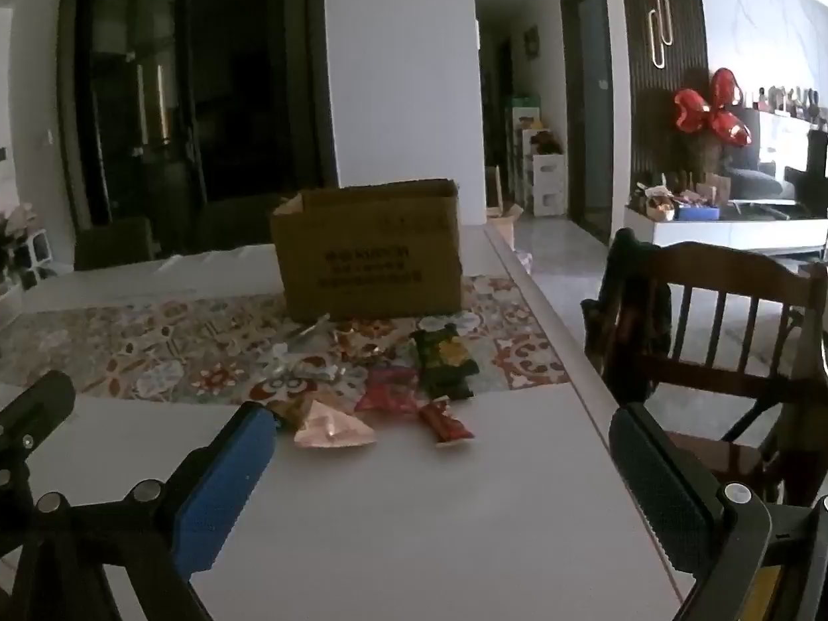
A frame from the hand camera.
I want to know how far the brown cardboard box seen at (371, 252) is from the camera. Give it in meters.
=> The camera is 0.485 m from the brown cardboard box seen at (371, 252).
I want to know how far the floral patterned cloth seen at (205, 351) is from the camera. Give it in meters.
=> The camera is 0.465 m from the floral patterned cloth seen at (205, 351).
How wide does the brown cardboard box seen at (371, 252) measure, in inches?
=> Something like 8.9 in.
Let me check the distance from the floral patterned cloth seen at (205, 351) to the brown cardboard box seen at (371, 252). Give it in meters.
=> Looks like 0.257 m.
